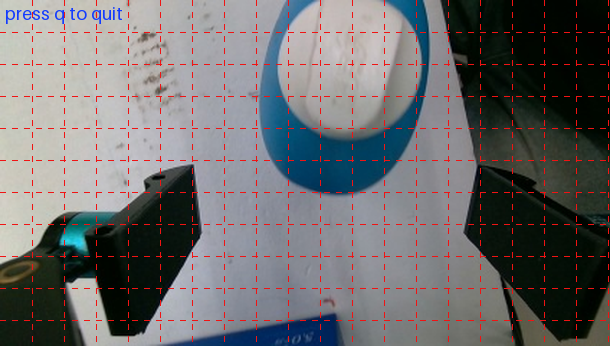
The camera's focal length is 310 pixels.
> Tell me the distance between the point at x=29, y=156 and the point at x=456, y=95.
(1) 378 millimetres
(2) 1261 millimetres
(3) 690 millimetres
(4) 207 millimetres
1
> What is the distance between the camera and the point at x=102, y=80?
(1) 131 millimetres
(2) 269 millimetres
2
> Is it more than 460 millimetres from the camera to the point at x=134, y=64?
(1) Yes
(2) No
2
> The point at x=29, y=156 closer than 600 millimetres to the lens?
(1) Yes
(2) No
1
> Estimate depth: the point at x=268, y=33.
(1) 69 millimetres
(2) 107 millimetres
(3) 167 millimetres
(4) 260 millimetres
4
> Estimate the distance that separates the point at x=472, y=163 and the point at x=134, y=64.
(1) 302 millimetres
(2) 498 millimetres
1
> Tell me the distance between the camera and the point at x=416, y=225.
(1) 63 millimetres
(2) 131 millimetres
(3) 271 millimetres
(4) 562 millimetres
3
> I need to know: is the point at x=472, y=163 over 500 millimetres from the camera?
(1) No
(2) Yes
1
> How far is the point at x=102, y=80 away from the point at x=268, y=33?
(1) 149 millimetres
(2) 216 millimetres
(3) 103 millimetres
1
